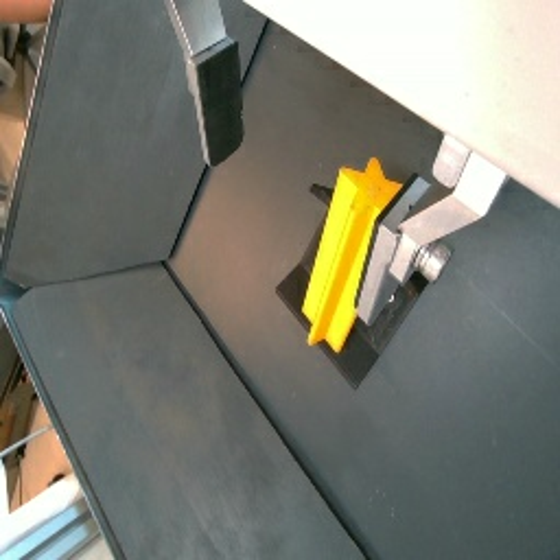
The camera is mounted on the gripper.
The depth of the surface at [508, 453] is 31.8 centimetres.
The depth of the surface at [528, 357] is 30.5 centimetres.
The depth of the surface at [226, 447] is 42.6 centimetres.
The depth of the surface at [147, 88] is 41.9 centimetres.
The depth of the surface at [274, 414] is 44.6 centimetres.
